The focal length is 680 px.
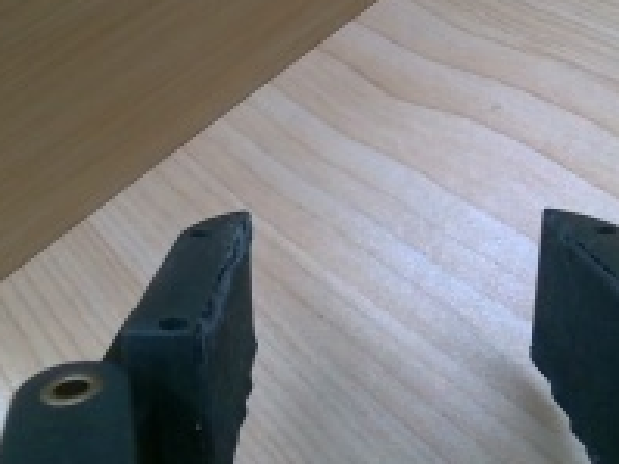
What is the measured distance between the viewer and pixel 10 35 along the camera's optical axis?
11.2 centimetres

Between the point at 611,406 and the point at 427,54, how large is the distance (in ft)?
0.346

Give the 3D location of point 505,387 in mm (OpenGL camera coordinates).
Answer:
(33, -26, -113)

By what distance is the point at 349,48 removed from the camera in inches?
6.44

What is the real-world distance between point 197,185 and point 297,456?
0.063 meters

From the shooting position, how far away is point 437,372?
11.6cm

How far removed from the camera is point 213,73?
0.483 ft

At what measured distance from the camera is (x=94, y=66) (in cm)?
12.6

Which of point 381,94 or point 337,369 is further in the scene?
point 381,94

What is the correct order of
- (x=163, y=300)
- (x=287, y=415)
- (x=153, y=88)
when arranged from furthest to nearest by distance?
1. (x=153, y=88)
2. (x=287, y=415)
3. (x=163, y=300)

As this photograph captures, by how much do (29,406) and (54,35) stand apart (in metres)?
0.075

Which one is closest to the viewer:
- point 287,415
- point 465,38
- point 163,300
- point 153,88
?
point 163,300

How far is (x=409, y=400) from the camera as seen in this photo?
0.374 ft

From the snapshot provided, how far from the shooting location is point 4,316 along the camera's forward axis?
136mm

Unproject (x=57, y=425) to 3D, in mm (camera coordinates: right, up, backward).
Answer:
(-23, -17, -62)

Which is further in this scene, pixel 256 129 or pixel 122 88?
pixel 256 129

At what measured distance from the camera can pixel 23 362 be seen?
12.9 centimetres

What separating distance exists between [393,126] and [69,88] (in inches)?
2.62

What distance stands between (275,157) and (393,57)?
0.129 feet

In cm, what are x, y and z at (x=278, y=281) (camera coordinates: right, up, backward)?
(-0.6, -0.9, -13.1)

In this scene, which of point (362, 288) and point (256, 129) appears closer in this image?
point (362, 288)

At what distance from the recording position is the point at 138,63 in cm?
13.2
